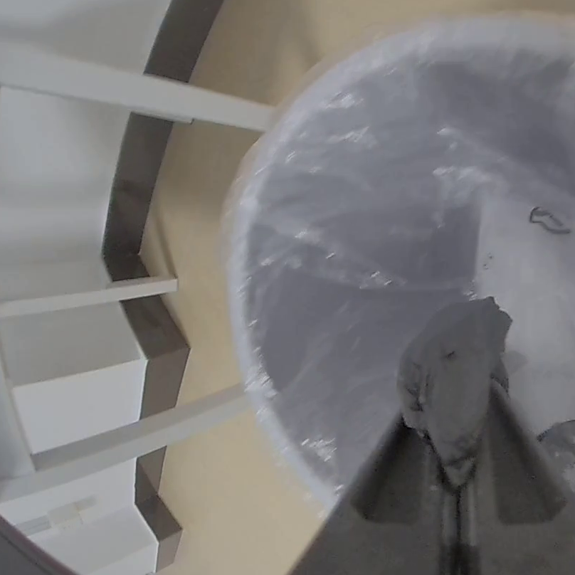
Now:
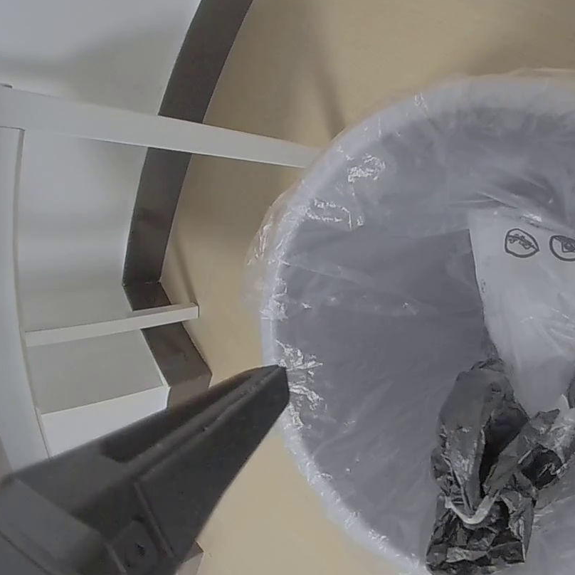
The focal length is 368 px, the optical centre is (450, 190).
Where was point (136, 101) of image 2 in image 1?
[119, 62]
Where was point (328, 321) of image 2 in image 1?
[297, 278]
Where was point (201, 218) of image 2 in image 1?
[182, 189]
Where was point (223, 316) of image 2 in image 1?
[201, 288]
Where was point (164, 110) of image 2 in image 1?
[147, 72]
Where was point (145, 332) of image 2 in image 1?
[123, 304]
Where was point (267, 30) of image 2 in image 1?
out of view
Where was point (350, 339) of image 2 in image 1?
[320, 298]
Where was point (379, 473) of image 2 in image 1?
[347, 440]
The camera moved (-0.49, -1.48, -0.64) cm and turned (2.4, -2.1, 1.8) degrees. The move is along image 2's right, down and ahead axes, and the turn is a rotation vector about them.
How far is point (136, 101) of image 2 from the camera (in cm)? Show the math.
Match in image 1: (119, 62)
Lens distortion: too large to triangulate
Depth ≈ 52.4 cm
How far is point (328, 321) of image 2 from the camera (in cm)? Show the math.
Match in image 1: (297, 278)
Lens distortion: too large to triangulate
Depth ≈ 18.2 cm
